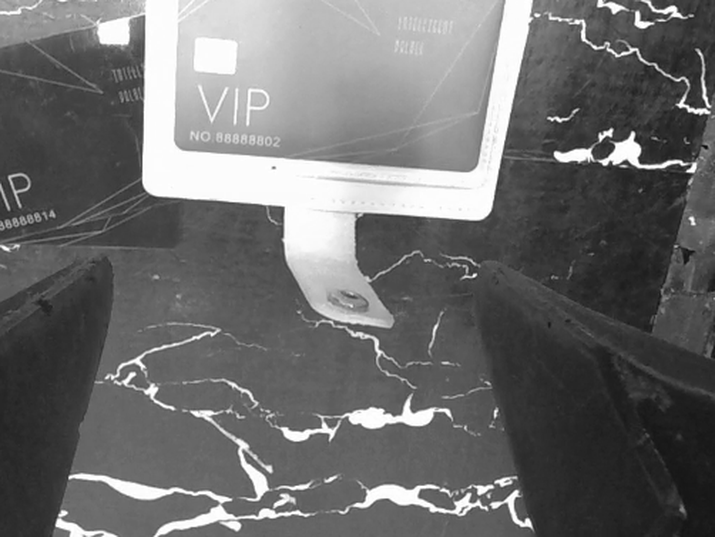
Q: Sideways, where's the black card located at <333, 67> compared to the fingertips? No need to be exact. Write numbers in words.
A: One centimetre to the right.
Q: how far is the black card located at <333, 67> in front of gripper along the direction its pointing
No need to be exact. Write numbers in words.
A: Five centimetres.
